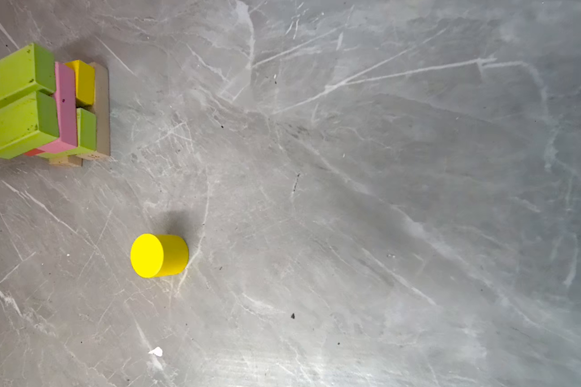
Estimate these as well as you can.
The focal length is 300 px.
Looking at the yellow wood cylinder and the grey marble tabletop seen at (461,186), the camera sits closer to the grey marble tabletop.
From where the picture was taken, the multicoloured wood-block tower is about 22.2 cm away.
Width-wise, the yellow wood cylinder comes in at 2.8 cm.
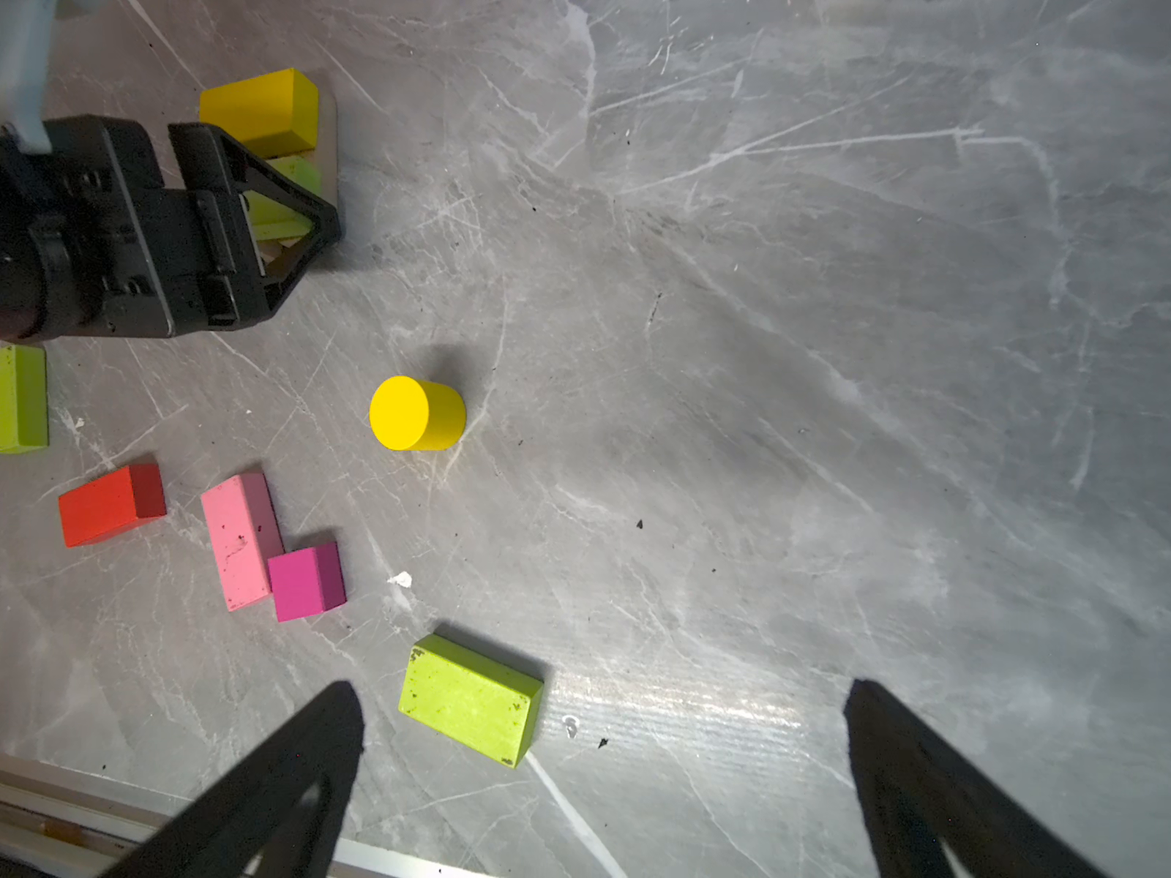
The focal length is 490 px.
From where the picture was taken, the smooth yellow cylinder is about 20.8 cm away.
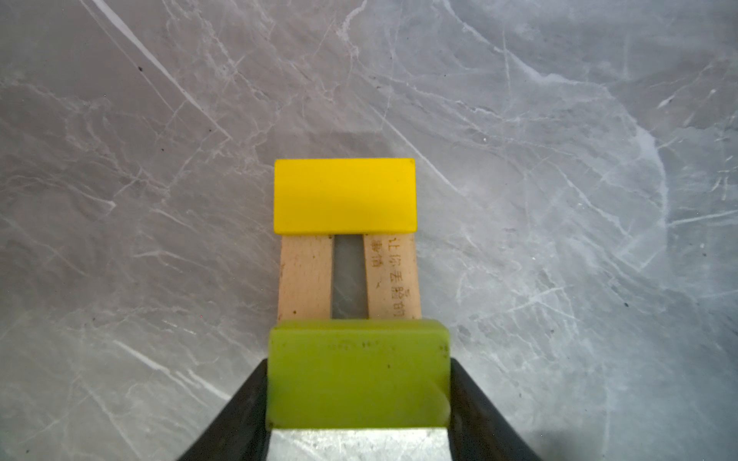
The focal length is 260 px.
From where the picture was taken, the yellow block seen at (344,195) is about 11.1 cm away.
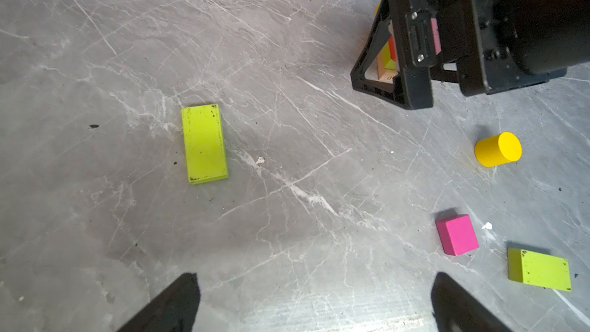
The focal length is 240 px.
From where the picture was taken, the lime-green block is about 20.4 cm away.
